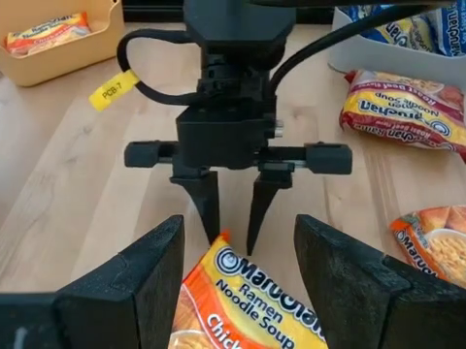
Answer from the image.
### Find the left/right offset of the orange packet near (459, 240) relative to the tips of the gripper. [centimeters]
19 cm to the right

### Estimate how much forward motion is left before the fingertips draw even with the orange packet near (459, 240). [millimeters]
123 mm

